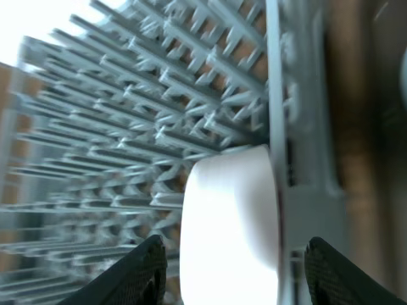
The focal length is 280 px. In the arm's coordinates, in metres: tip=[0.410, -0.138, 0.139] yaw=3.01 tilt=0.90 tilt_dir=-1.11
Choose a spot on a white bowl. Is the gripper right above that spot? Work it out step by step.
White bowl: pixel (230, 215)
Going straight down, the gripper lands at: (276, 245)
Gap right in the picture: about -0.021 m
Gap up in the picture: about 0.013 m
Picture right, in the arm's axes = (cos(yaw), sin(yaw)) = (cos(3.01), sin(3.01)) = (-0.991, 0.131)
Picture up, in the arm's axes = (-sin(yaw), cos(yaw)) = (-0.131, -0.991)
Move = gap right * picture right + gap up * picture up = -0.021 * (-0.991, 0.131) + 0.013 * (-0.131, -0.991) = (0.019, -0.016) m
New position = tip + move = (0.410, -0.138) + (0.019, -0.016) = (0.429, -0.154) m
Distance to move = sqrt(0.019^2 + (-0.016)^2) = 0.025 m
Lined up (within 0.02 m)? 0.025 >= 0.02, so no
